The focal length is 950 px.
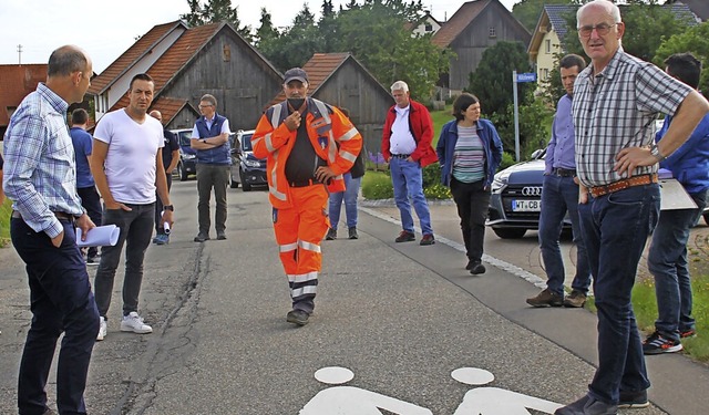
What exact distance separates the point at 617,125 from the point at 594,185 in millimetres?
331

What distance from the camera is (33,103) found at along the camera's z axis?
4906 mm

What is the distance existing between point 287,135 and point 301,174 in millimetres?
331

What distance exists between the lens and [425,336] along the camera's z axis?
6.82m

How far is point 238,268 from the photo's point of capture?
10.6 meters

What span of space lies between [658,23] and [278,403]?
3840cm

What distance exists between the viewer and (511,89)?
3052cm

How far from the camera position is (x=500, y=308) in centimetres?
779

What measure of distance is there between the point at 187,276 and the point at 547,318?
4.43 meters

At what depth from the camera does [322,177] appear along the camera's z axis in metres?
7.65

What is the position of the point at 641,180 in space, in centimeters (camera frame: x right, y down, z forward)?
(145, -13, 481)

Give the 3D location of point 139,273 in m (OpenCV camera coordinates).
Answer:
(-1.69, 0.52, 7.49)

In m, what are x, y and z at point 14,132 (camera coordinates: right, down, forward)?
(-1.75, -0.39, 4.90)

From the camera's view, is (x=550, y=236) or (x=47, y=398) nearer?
(x=47, y=398)

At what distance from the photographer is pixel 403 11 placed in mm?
75438

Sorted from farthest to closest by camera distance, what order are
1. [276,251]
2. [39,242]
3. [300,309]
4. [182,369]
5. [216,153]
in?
[216,153] → [276,251] → [300,309] → [182,369] → [39,242]

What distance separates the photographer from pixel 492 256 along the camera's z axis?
11078 mm

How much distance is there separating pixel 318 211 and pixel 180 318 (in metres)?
1.48

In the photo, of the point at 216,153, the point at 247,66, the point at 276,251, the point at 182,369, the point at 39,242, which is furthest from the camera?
the point at 247,66

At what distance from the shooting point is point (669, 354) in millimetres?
6125

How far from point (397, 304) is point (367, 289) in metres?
0.92

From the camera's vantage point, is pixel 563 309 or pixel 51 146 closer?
pixel 51 146

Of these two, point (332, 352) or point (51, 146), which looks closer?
point (51, 146)
